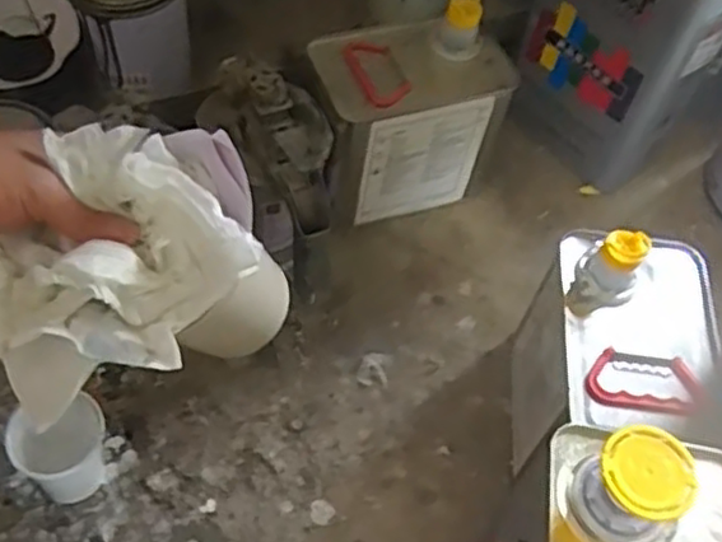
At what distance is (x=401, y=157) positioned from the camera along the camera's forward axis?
2.456 feet

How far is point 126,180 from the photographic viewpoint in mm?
394

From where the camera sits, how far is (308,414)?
0.704m

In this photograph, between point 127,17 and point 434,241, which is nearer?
point 127,17

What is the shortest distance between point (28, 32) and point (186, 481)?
42.6cm

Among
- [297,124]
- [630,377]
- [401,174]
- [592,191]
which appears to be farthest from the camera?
[592,191]

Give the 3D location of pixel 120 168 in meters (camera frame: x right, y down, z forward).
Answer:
(-0.117, -0.050, 0.392)

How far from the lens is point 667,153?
0.911m

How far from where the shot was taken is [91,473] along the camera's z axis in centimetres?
64.0

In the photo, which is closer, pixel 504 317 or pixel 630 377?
pixel 630 377

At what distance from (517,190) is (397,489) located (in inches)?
13.85

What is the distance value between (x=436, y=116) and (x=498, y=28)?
23.8cm

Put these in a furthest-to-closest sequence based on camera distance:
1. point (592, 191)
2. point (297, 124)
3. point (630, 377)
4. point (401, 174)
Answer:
1. point (592, 191)
2. point (401, 174)
3. point (297, 124)
4. point (630, 377)

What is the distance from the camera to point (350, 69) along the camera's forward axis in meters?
0.711

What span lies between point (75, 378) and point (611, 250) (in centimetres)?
39.1

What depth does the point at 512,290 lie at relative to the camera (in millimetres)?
799

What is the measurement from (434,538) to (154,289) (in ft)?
1.205

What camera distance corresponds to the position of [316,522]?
0.657m

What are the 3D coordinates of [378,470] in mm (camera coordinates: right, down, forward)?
(14, 165, 684)

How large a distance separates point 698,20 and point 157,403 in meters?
0.566

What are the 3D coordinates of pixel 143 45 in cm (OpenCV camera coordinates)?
(-20.0, -20.7, 73.3)

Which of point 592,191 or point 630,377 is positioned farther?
point 592,191

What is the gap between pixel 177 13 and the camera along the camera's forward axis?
0.726 m
